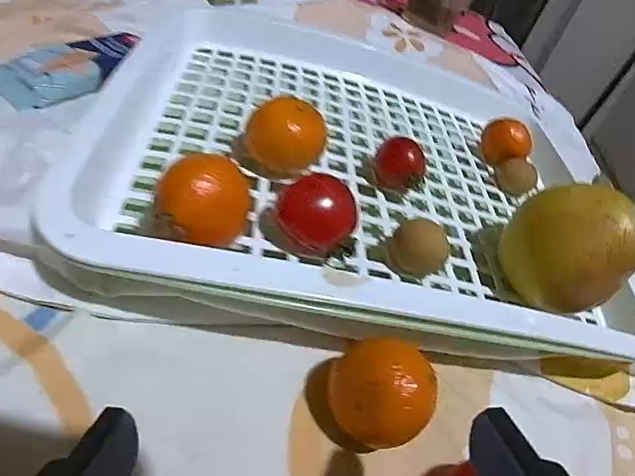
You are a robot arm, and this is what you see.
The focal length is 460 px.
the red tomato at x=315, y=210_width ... 1.2 inches
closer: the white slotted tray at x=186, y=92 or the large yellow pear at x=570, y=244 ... the large yellow pear
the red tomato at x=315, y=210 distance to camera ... 7.2 inches
